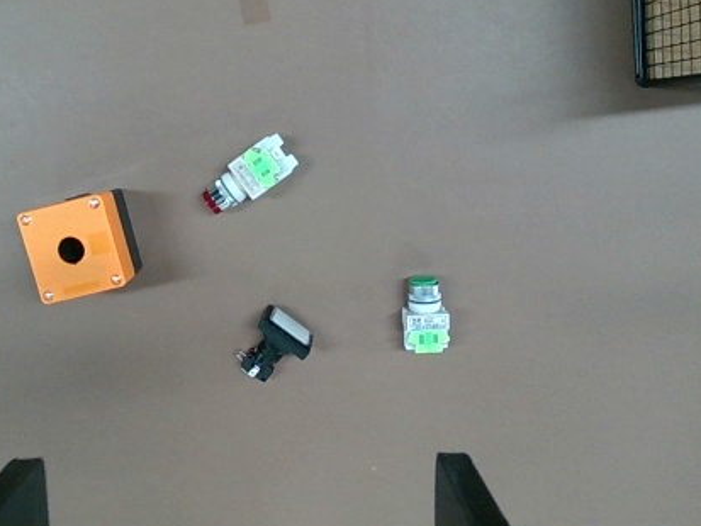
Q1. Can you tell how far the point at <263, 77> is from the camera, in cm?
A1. The depth is 55.1 centimetres.

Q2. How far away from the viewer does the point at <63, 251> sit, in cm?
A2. Maybe 51.0 centimetres.

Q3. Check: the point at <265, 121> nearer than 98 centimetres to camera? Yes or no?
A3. Yes

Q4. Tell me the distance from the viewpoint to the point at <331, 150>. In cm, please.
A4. It's roughly 56.9 centimetres from the lens.

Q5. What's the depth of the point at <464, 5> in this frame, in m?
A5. Approximately 0.553 metres.

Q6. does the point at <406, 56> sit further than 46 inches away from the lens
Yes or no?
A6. No

